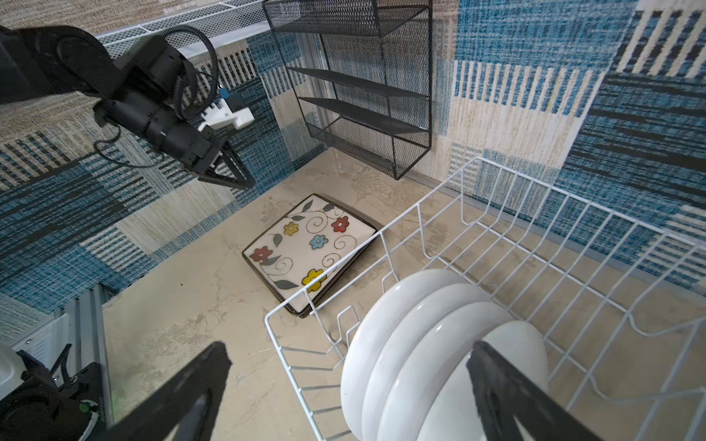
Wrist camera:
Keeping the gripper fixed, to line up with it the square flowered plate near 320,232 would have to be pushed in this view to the right.
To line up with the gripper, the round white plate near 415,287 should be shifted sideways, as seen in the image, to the left.
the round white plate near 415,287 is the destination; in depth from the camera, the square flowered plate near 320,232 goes closer
